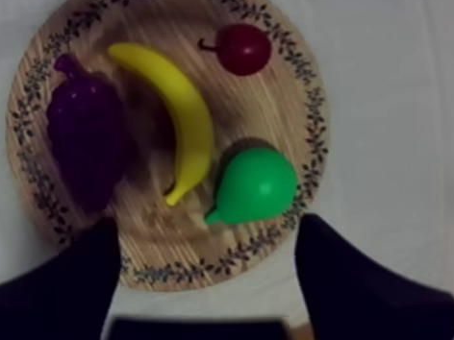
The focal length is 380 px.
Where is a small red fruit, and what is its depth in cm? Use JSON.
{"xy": [242, 43], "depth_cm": 30.3}
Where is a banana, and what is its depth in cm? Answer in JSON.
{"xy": [135, 56], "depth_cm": 29.2}
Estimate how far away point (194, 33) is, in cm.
32.8
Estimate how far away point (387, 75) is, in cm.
39.9
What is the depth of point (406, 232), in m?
0.441
